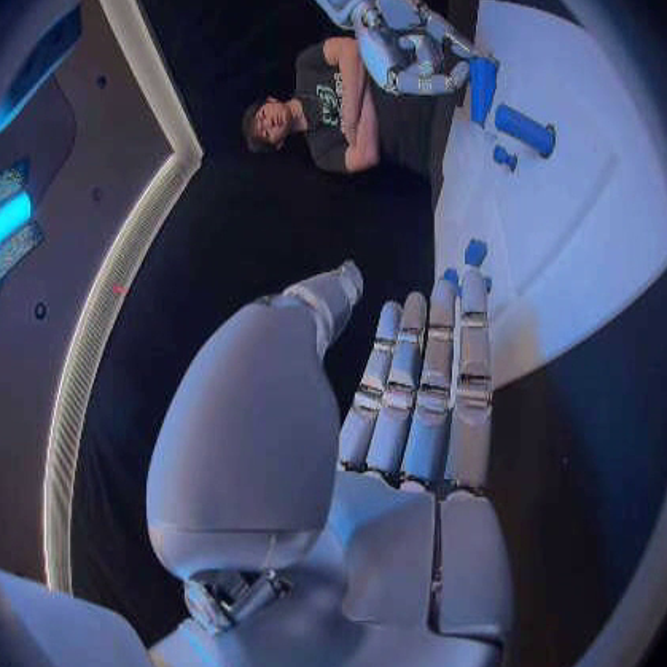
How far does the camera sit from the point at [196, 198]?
Maybe 121.3 cm.
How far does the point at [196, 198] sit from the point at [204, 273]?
roughly 59.3 cm
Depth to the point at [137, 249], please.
Roughly 110.8 cm from the viewpoint.
